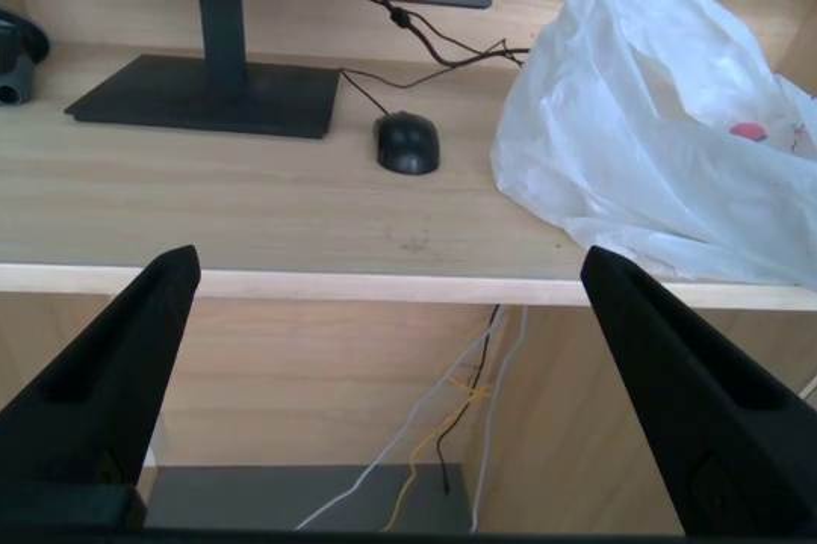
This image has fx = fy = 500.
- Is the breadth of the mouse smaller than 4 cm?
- No
